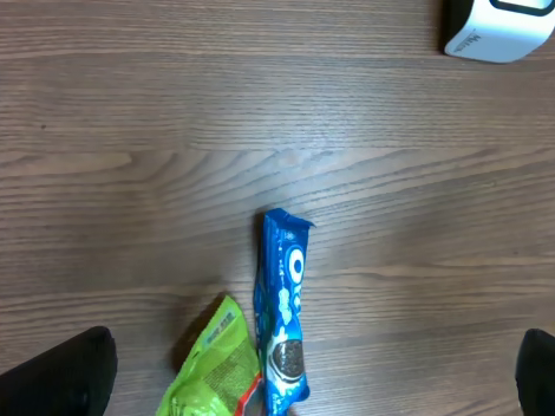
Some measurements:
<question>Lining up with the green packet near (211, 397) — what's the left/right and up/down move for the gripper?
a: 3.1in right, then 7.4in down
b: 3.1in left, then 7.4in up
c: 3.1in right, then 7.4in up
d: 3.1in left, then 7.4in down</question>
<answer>d</answer>
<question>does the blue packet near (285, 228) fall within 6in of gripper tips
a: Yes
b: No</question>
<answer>b</answer>
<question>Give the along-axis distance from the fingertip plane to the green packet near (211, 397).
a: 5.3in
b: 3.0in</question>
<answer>a</answer>
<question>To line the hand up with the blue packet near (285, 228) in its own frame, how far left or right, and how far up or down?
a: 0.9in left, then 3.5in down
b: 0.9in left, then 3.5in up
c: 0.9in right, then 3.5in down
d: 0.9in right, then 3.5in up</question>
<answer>a</answer>
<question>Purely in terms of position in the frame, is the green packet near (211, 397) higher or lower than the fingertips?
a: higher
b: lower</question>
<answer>b</answer>
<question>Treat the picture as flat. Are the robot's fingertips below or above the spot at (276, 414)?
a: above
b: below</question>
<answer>a</answer>
